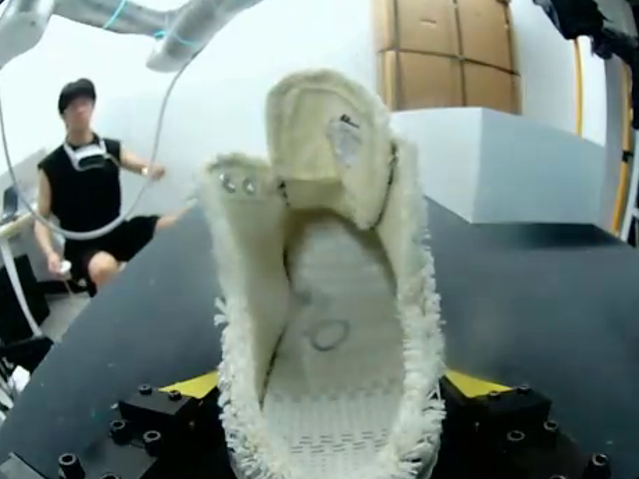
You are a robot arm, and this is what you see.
<question>How far does the camera sit from the point at [250, 289] (centimetres)?</question>
<answer>Its depth is about 11 centimeters.</answer>
<question>What's the depth of the point at [513, 56] in this frame (centimetres)?</question>
<answer>Roughly 115 centimeters.</answer>
<question>which is nearer, the point at [206, 382] or the point at [573, 235]</question>
<answer>The point at [206, 382], by the look of it.</answer>
<question>Which is the more distant of the point at [132, 68] and the point at [364, 161]?</question>
<answer>My answer is the point at [132, 68].</answer>
